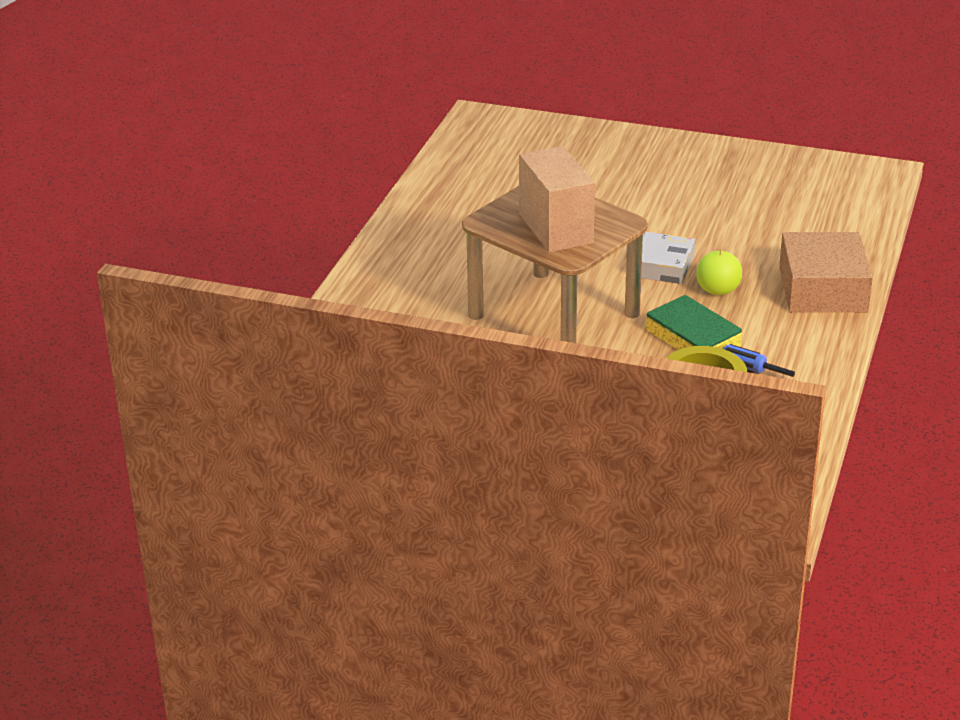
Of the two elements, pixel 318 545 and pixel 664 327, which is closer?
pixel 318 545

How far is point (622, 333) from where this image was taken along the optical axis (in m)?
2.534

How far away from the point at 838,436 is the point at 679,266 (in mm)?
401

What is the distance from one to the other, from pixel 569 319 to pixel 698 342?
17.5 cm

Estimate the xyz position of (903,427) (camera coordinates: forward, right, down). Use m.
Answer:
(3.802, 0.863, 0.138)

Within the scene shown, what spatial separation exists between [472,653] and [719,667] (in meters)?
0.294

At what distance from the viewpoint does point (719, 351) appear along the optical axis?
2.410 m

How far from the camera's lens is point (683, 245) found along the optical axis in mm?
2666

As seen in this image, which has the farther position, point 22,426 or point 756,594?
point 22,426

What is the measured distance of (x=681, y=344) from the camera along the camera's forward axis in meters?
2.484

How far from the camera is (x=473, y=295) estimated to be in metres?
2.545

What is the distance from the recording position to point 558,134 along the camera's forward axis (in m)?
3.010

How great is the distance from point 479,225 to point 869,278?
21.11 inches

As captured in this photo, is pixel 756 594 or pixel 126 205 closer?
pixel 756 594

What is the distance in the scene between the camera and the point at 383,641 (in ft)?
7.221

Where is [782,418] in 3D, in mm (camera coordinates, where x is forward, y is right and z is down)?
(1843, 299, 58)

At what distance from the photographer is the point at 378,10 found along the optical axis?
18.162 ft
